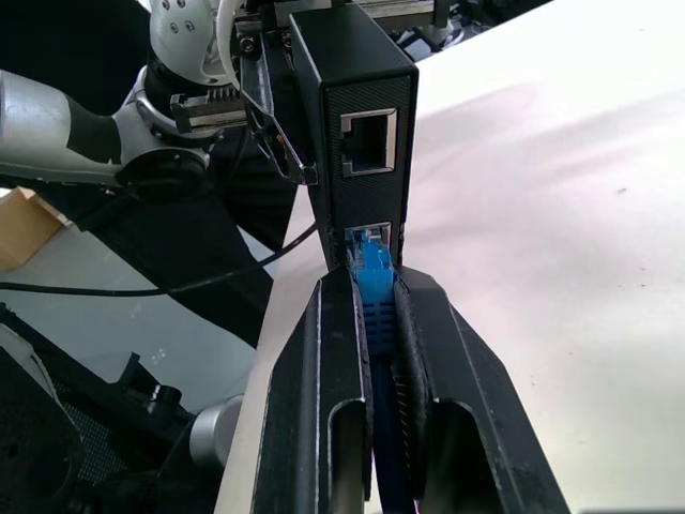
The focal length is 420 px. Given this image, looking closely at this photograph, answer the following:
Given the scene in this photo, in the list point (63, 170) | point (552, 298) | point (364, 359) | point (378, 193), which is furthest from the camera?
point (63, 170)

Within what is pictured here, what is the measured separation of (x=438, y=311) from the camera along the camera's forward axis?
74mm

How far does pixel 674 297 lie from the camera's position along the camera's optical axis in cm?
17.0

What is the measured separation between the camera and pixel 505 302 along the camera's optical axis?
209mm

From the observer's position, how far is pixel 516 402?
0.062 m

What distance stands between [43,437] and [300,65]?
269mm

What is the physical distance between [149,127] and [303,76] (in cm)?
25.3

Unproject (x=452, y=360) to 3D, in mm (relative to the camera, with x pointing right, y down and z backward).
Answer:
(18, 16, -64)

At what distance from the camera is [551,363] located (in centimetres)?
17.6

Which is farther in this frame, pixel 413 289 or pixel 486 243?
pixel 486 243

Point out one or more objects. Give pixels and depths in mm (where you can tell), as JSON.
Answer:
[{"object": "box", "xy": [358, 129], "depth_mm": 81}, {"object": "blue Ethernet cable", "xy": [371, 310]}]

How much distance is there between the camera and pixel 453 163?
12.41 inches

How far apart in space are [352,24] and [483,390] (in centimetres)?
7.5

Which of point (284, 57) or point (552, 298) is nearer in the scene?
point (284, 57)

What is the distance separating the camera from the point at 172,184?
0.325 meters

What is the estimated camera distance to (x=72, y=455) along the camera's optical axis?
10.31 inches

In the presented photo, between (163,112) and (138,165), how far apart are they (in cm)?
4.9

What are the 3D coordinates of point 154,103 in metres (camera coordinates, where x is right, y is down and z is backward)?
(-0.122, -0.103, -0.280)
